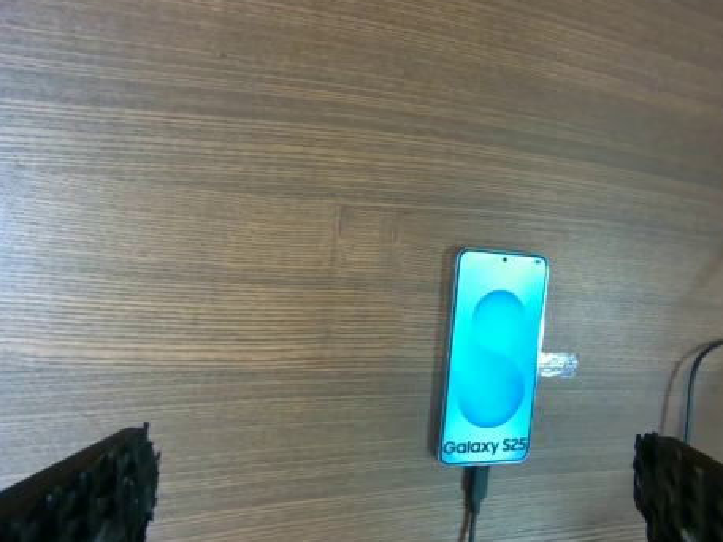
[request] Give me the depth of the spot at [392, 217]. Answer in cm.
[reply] Close to 32.5 centimeters.
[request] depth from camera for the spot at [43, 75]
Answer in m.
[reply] Its depth is about 0.272 meters.
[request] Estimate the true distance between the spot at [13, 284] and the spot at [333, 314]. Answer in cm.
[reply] About 16.6 centimeters, straight-line.
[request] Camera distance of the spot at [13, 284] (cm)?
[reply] That's 27.3 centimeters.
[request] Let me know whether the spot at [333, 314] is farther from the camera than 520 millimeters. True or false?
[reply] false
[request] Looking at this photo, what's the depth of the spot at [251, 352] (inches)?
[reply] 12.0 inches, roughly.
